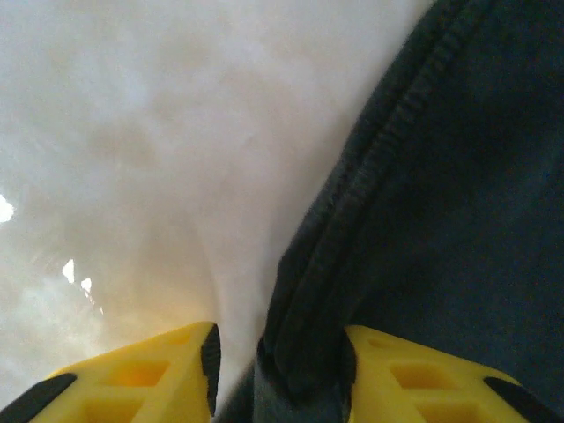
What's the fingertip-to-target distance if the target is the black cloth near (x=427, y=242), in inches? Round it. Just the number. 2
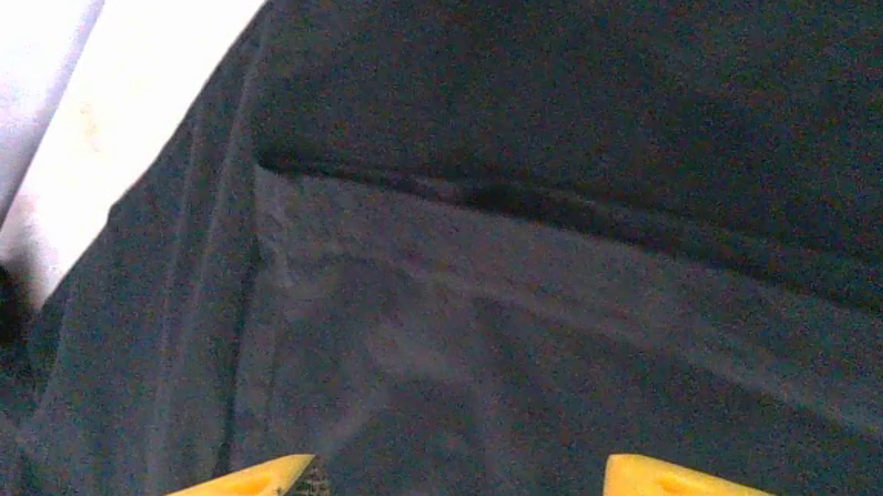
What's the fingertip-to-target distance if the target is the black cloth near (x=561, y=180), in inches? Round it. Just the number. 3
